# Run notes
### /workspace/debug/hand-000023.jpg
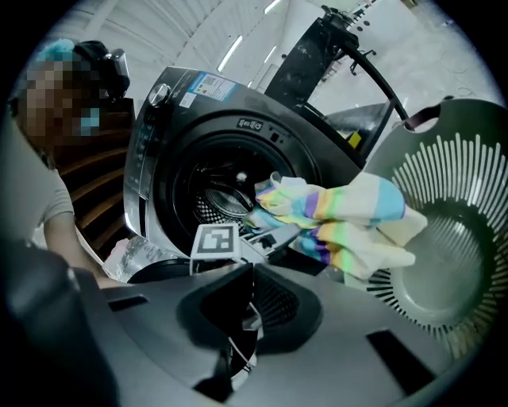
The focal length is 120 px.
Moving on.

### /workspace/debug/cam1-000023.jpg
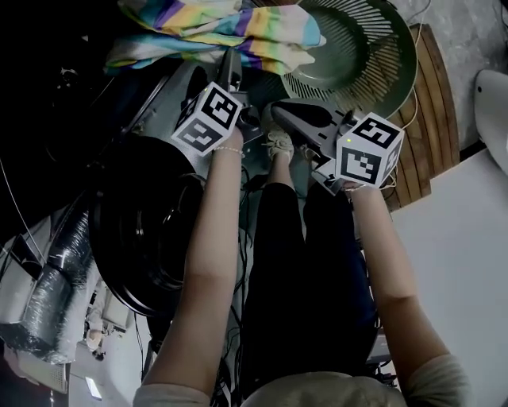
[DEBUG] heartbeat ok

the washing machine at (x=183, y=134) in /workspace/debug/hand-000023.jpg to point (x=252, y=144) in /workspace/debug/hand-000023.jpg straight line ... 17.2 centimeters
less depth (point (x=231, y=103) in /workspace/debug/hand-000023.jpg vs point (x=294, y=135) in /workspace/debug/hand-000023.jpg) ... point (x=231, y=103) in /workspace/debug/hand-000023.jpg
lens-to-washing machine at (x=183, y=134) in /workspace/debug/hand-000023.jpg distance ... 24.0 centimeters
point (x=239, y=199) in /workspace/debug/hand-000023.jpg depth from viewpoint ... 77.1 centimeters
